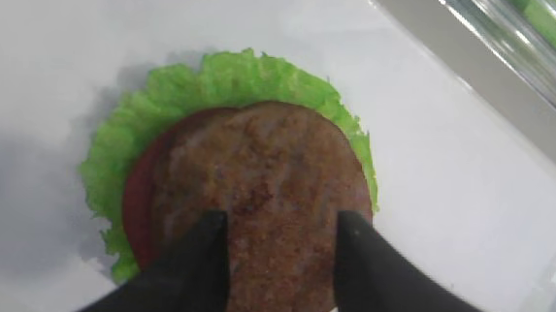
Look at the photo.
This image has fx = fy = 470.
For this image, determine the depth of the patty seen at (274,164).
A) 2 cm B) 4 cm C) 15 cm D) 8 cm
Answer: C
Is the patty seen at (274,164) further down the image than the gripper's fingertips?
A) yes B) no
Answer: B
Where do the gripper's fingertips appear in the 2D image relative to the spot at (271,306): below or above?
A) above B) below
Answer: A
